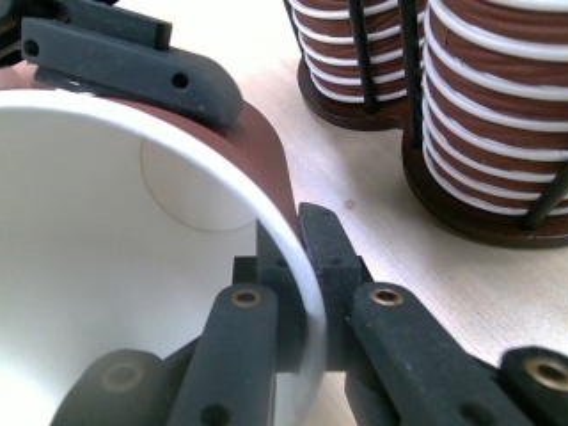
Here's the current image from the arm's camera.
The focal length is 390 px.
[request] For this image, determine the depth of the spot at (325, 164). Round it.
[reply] Looks like 0.24 m.
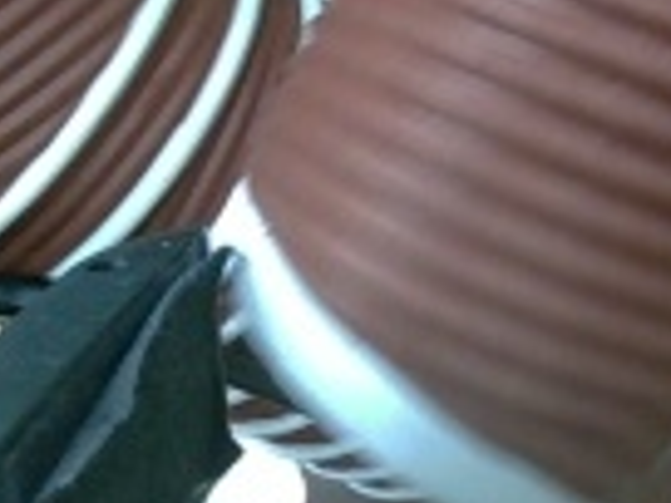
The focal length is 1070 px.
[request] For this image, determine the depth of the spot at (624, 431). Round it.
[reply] Looks like 0.10 m.
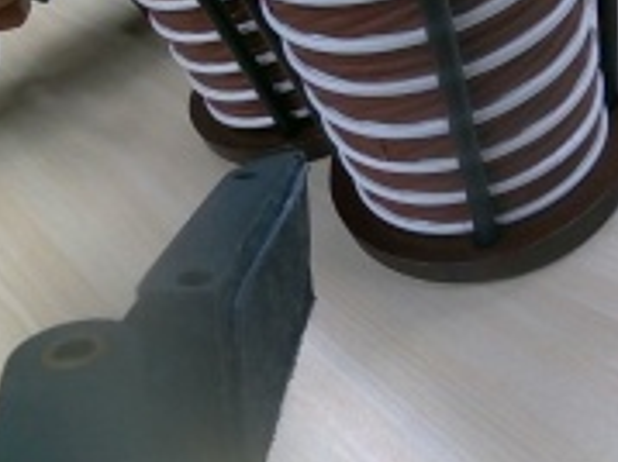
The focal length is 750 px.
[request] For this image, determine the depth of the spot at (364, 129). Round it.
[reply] Looks like 0.20 m.
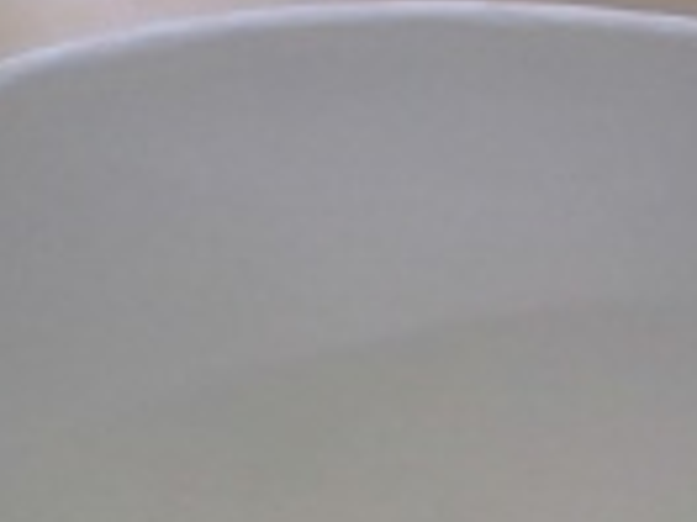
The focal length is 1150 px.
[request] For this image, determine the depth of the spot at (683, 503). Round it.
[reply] Looks like 0.11 m.
